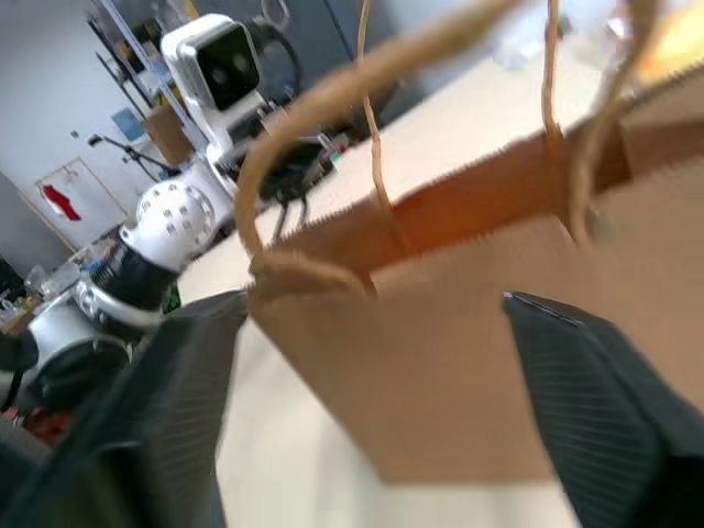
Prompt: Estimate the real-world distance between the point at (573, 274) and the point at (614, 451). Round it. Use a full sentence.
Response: The estimated distance from the point at (614, 451) to the point at (573, 274) is 9 cm.

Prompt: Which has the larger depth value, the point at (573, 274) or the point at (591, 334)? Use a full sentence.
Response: Between the point at (573, 274) and the point at (591, 334), the object deeper in the scene is the point at (573, 274).

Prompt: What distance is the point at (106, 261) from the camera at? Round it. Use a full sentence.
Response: The photo places the point at (106, 261) at a depth of 34 cm.

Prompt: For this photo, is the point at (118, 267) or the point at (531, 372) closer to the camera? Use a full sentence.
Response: In the comparison between the point at (118, 267) and the point at (531, 372), the closer to the camera is the point at (531, 372).

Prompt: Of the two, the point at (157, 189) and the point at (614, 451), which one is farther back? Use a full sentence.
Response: Between the point at (157, 189) and the point at (614, 451), the greater distance from the camera belongs to the point at (157, 189).

